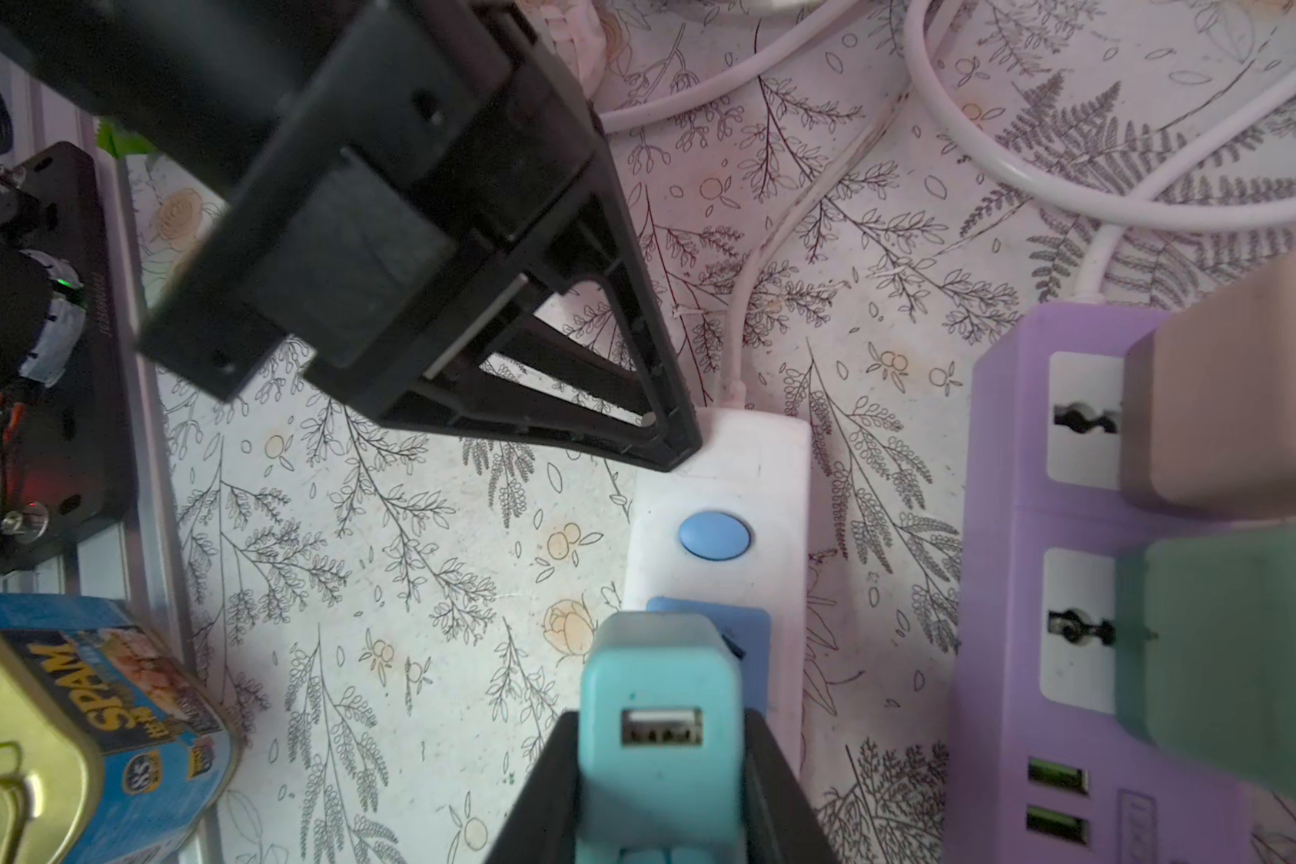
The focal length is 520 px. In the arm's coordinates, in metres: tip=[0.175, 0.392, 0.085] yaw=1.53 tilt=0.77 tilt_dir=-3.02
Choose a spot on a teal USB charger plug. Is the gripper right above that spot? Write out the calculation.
Teal USB charger plug: pixel (660, 701)
Spot straight below the gripper: (655, 745)
Error right in the image ≈ 0.004 m
Error up in the image ≈ 0.009 m
Image right, in the arm's axes = (cos(yaw), sin(yaw)) = (cos(1.53), sin(1.53)) = (0.041, 0.999)
Image up, in the arm's axes = (-sin(yaw), cos(yaw)) = (-0.999, 0.041)
Move = error right × image right + error up × image up = 0.004 × (0.041, 0.999) + 0.009 × (-0.999, 0.041) = (-0.009, 0.004) m
New position = tip + move = (0.175, 0.392) + (-0.009, 0.004) = (0.166, 0.396) m
Distance to move = √((-0.009)² + 0.004²) = 0.010 m
Lined up (within 0.02 m)? 0.010 < 0.02, so yes
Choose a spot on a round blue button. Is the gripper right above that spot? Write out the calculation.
Round blue button: pixel (714, 532)
Spot straight below the gripper: (655, 745)
Error right in the image ≈ 0.010 m
Error up in the image ≈ 0.042 m
Image right, in the arm's axes = (cos(yaw), sin(yaw)) = (cos(1.53), sin(1.53)) = (0.041, 0.999)
Image up, in the arm's axes = (-sin(yaw), cos(yaw)) = (-0.999, 0.041)
Move = error right × image right + error up × image up = 0.010 × (0.041, 0.999) + 0.042 × (-0.999, 0.041) = (-0.042, 0.012) m
New position = tip + move = (0.175, 0.392) + (-0.042, 0.012) = (0.133, 0.404) m
Distance to move = √((-0.042)² + 0.012²) = 0.044 m
Lined up (within 0.02 m)? 0.044 ≥ 0.02, so no
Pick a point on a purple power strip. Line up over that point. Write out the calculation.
Purple power strip: pixel (1002, 639)
Spot straight below the gripper: (655, 745)
Error right in the image ≈ 0.080 m
Error up in the image ≈ 0.015 m
Image right, in the arm's axes = (cos(yaw), sin(yaw)) = (cos(1.53), sin(1.53)) = (0.041, 0.999)
Image up, in the arm's axes = (-sin(yaw), cos(yaw)) = (-0.999, 0.041)
Move = error right × image right + error up × image up = 0.080 × (0.041, 0.999) + 0.015 × (-0.999, 0.041) = (-0.012, 0.081) m
New position = tip + move = (0.175, 0.392) + (-0.012, 0.081) = (0.163, 0.473) m
Distance to move = √((-0.012)² + 0.081²) = 0.082 m
Lined up before the move (within 0.02 m)? 0.082 ≥ 0.02, so no
